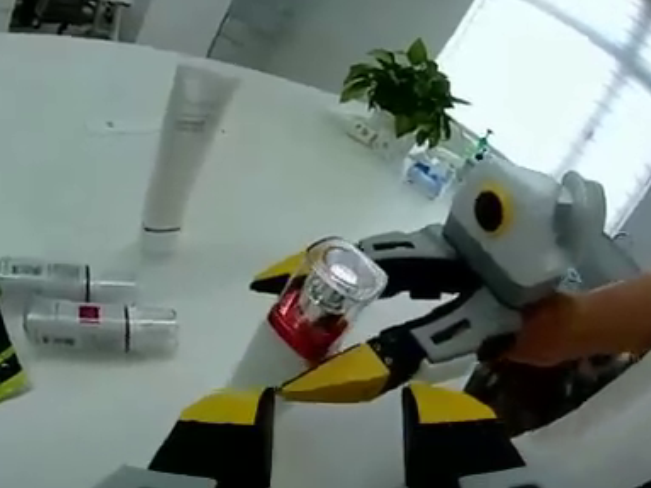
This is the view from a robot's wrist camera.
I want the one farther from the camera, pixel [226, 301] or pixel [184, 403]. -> Pixel [226, 301].
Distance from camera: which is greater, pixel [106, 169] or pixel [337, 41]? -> Pixel [337, 41].
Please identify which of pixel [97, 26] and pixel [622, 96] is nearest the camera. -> Pixel [622, 96].
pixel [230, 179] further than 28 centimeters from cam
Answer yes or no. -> Yes.
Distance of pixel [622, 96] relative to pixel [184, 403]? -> 268.8 centimeters.
